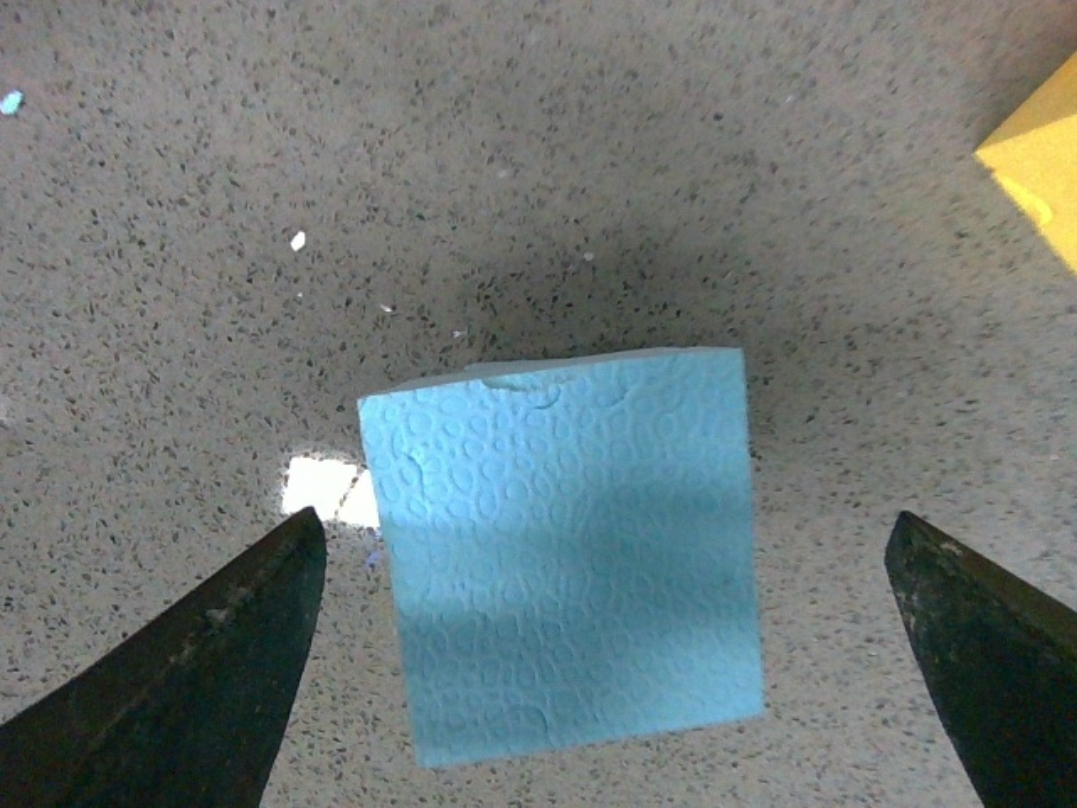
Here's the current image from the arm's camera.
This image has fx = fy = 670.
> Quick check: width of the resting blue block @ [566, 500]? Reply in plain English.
The true width of the resting blue block @ [566, 500] is 5.6 cm.
